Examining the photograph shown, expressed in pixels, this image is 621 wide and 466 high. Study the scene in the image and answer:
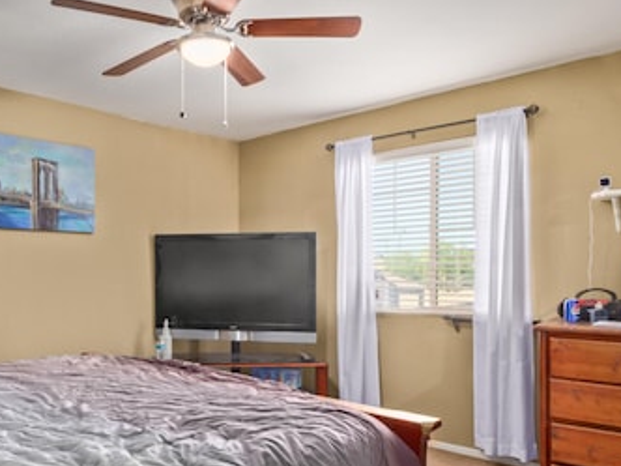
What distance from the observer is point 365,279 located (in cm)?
432

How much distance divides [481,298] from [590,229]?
27.8 inches

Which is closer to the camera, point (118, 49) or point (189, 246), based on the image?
point (118, 49)

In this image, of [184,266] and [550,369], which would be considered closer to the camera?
[550,369]

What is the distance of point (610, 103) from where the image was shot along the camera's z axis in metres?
3.64

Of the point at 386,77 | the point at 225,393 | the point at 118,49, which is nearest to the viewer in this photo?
the point at 225,393

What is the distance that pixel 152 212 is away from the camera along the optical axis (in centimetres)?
432

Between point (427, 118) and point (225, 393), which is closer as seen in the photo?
point (225, 393)

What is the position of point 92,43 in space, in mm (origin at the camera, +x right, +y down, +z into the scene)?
(-1146, -991, 2826)

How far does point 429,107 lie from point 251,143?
1634mm

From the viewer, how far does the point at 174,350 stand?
4432 millimetres

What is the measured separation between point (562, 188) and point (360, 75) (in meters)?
1.39

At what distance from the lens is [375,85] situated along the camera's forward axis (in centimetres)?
387

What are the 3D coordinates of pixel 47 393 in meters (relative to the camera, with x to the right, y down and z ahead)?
(-1.09, 0.67, 2.09)

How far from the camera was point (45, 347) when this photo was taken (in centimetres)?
347

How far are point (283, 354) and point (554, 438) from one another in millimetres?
1947

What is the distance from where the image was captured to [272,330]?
4.19 meters

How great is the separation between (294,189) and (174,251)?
3.95ft

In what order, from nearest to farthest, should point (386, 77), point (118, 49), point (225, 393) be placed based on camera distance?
1. point (225, 393)
2. point (118, 49)
3. point (386, 77)

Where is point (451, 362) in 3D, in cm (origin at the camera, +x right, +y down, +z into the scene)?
(94, 91, 406)

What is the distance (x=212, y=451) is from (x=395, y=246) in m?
3.12

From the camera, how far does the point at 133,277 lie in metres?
4.11

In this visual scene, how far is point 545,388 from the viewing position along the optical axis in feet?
10.5
